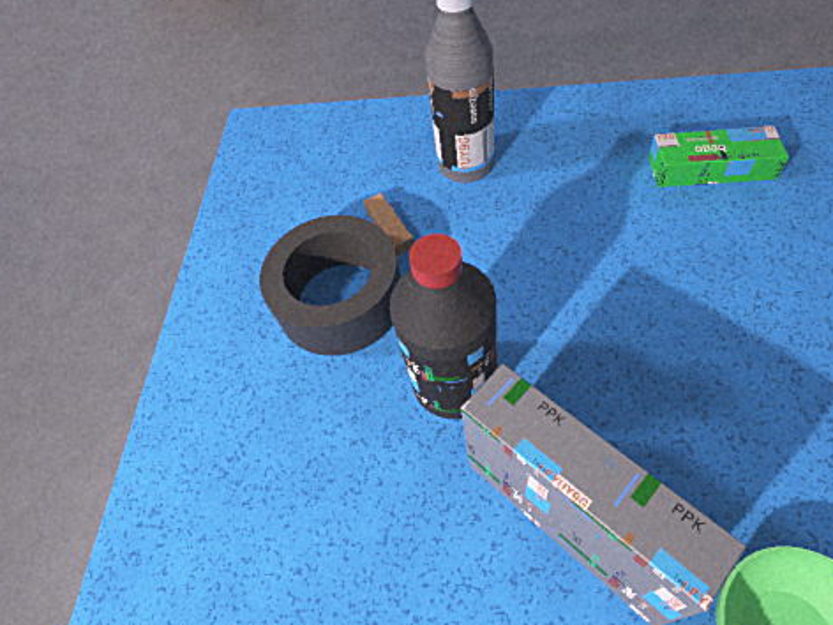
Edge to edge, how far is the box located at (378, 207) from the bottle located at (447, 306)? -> 10.2 centimeters
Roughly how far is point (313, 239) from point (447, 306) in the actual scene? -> 20.6 centimeters
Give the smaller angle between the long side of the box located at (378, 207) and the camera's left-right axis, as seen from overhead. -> 62 deg
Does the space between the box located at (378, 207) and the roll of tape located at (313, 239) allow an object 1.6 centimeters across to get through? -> No
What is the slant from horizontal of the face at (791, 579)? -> 40 deg
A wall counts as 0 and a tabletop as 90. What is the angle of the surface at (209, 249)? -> 90 deg
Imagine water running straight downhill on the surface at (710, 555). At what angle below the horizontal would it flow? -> 0 deg
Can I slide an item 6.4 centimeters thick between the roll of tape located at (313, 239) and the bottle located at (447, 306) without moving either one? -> No
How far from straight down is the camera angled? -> 33 deg
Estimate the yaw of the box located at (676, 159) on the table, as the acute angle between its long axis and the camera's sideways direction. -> 1 deg
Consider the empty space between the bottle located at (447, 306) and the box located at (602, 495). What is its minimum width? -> 2.2 centimeters
